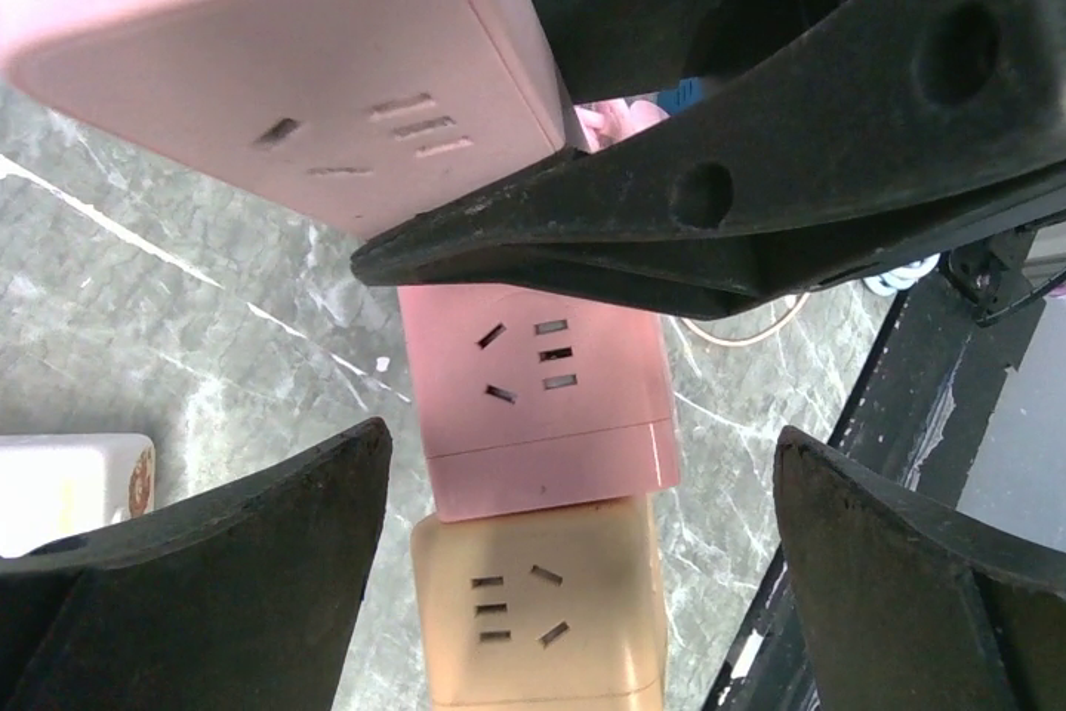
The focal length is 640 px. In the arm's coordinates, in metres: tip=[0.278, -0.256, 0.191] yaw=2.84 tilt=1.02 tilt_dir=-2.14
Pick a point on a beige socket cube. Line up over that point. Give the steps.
Beige socket cube: pixel (542, 613)
Going straight down, the gripper lands at: (582, 434)
Offset right in the image ~ -0.008 m
Offset up in the image ~ -0.042 m
Image right, in the arm's axes = (cos(yaw), sin(yaw)) = (cos(2.84), sin(2.84)) = (-0.955, 0.297)
Image up, in the arm's axes = (-sin(yaw), cos(yaw)) = (-0.297, -0.955)
Move = offset right * image right + offset up * image up = -0.008 * (-0.955, 0.297) + (-0.042) * (-0.297, -0.955) = (0.020, 0.038) m
New position = tip + move = (0.278, -0.256) + (0.020, 0.038) = (0.298, -0.218) m
Length of the move = sqrt(0.020**2 + 0.038**2) = 0.043 m
Lined up to begin with (within 0.02 m)? 0.043 >= 0.02, so no
